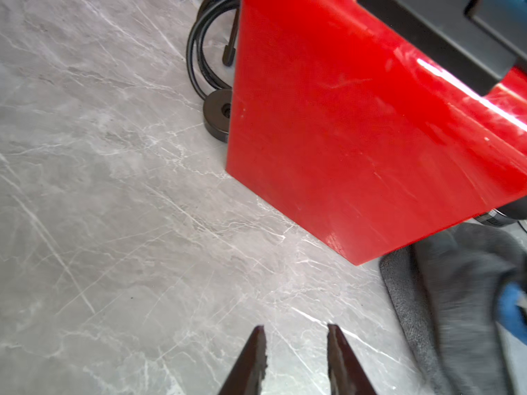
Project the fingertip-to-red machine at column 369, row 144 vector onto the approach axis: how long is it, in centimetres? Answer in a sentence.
The forward offset of the red machine from the gripper's fingertips along the gripper's axis is 8.1 cm.
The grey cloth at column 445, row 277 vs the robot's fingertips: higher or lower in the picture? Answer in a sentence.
In the picture, the grey cloth at column 445, row 277 appears higher than the robot's fingertips.
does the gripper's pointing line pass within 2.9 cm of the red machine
No.
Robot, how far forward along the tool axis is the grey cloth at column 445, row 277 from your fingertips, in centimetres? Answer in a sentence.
Ignoring sideways offset, the grey cloth at column 445, row 277 is ahead of the fingertips along the gripper's pointing direction by 12.7 cm.
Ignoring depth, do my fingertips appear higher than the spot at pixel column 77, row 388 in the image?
Yes.
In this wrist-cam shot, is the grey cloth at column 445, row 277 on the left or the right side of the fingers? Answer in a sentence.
Horizontally, the grey cloth at column 445, row 277 is offset from the gripper to the right.
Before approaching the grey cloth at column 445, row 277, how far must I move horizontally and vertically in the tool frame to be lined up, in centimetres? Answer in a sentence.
In gripper coordinates, pointing the fingers straight at the grey cloth at column 445, row 277 calls for a shift of 15.7 cm right and 8.8 cm down.
